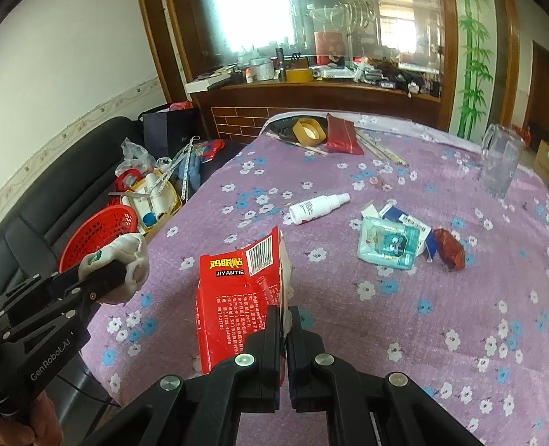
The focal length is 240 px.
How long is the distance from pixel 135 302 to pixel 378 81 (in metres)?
0.964

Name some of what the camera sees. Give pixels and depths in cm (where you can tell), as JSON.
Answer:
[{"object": "tape roll", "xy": [309, 131], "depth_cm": 53.0}, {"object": "clear jug", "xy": [501, 162]}, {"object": "white bottle", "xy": [317, 207], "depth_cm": 35.1}, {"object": "dark red wrapper", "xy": [451, 248], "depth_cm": 25.9}, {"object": "blue box", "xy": [402, 216], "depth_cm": 30.1}, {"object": "torn red packet", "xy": [235, 292], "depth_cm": 14.0}]

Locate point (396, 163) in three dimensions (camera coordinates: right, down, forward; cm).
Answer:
(26.4, -13.5, 46.0)

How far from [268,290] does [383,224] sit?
0.673 feet

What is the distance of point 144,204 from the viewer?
91.4 cm

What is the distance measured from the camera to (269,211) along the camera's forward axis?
0.382m

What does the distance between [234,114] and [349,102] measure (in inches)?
22.96

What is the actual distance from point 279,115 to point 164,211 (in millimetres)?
547

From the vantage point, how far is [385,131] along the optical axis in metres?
0.597

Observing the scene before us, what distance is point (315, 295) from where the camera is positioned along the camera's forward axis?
272 millimetres

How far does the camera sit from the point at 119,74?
111.1 centimetres

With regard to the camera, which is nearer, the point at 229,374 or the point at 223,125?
the point at 229,374

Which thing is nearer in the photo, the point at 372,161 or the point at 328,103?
the point at 372,161

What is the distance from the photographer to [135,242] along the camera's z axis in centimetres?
16.6

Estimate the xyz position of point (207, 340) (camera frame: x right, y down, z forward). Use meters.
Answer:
(-0.040, 0.069, 0.124)

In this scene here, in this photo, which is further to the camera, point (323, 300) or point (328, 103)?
point (328, 103)

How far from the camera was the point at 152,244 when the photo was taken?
37.5 cm

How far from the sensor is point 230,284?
143 mm
